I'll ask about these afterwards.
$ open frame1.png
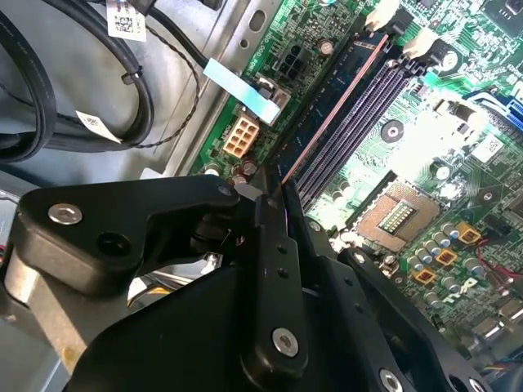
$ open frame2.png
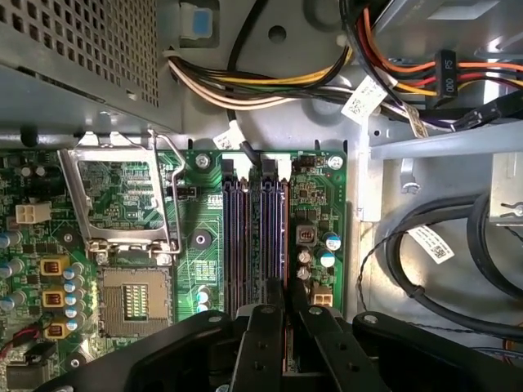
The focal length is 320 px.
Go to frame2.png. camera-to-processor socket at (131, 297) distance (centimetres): 18.2
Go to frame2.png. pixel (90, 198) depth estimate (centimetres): 16.8
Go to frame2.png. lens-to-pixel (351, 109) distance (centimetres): 15.1
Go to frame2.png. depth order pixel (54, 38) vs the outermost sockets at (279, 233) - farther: outermost sockets at (279, 233)
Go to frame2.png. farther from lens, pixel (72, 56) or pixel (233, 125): pixel (233, 125)
